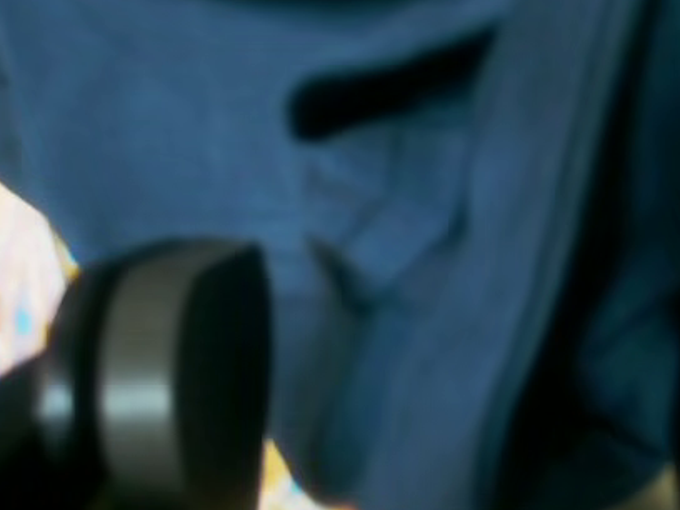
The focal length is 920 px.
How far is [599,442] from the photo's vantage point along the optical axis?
0.330ft

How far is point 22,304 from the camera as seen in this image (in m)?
0.26

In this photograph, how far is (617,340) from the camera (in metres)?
0.10

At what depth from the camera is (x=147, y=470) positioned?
0.08 metres
